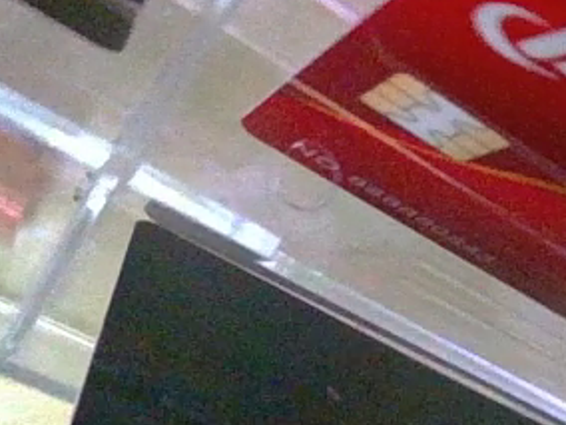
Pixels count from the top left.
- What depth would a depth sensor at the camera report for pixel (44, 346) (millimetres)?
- Approx. 112 mm.
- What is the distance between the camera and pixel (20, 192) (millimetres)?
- Approx. 108 mm.
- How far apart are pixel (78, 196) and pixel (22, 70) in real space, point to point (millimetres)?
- Approx. 17 mm.
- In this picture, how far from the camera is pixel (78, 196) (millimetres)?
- Approx. 109 mm.
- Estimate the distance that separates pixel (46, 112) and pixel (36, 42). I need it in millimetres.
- Approx. 9 mm.
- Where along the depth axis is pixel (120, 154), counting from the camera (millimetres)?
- Approx. 109 mm.
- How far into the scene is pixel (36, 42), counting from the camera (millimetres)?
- Approx. 105 mm.
